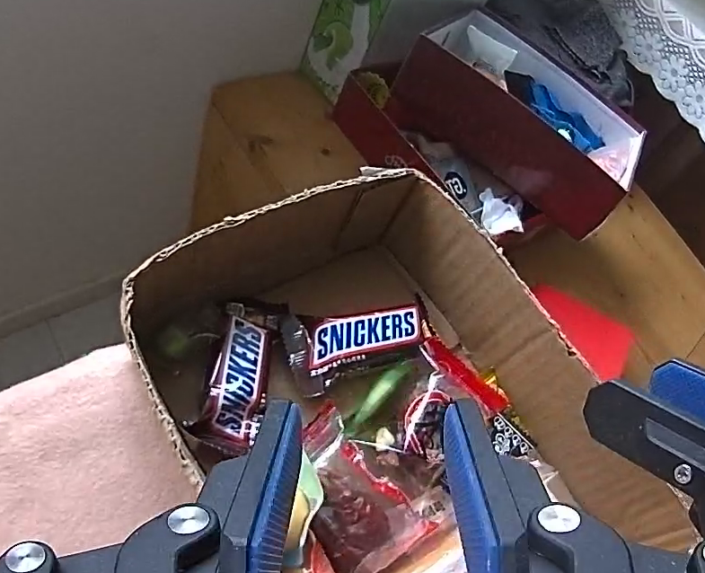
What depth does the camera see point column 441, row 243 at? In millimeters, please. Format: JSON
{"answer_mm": 292}
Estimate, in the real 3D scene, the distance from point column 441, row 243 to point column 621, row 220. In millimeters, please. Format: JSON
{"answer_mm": 735}
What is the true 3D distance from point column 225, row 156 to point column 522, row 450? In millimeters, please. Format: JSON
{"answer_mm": 627}
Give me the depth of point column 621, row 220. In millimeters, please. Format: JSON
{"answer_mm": 886}
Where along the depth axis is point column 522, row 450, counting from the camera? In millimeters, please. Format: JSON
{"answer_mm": 268}
